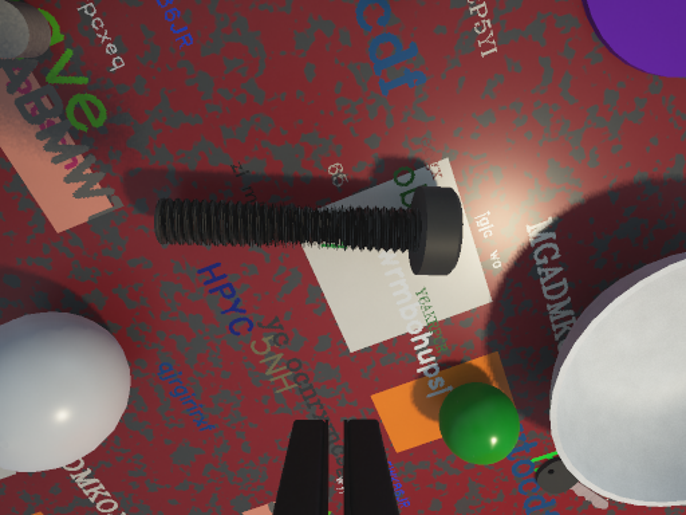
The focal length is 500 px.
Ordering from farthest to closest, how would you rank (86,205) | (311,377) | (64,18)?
(311,377), (86,205), (64,18)

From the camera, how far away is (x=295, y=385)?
26.6 cm

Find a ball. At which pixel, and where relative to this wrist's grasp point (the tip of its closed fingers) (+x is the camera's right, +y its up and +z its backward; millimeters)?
(478,423), offset (66, -33, -120)

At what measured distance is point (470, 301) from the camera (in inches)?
9.92

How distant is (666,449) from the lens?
26.7 cm

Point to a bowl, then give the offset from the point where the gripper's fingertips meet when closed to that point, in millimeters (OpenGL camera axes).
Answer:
(627, 389), offset (156, -27, -155)

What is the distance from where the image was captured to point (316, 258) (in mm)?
239

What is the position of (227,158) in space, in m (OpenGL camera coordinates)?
(-0.050, 0.043, -0.219)

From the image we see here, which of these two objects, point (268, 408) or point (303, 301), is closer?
point (303, 301)

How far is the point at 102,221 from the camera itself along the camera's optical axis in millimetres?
227

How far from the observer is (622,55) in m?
0.21

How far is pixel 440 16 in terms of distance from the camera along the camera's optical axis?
202 mm

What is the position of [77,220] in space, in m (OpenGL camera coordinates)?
(-0.119, 0.017, -0.226)

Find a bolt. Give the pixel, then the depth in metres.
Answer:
[367,227], 0.207 metres

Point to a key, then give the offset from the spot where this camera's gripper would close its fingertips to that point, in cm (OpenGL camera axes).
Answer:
[564,482], offset (13.3, -8.8, -18.1)

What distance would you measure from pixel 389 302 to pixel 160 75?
14.4 cm

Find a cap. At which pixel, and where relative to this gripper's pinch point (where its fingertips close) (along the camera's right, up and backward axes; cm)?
[23, 31], offset (-11.3, 12.6, -6.3)

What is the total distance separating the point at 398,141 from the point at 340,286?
2.91 inches

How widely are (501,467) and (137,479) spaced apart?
210 millimetres

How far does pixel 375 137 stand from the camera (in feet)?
0.72

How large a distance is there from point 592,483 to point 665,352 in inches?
3.14
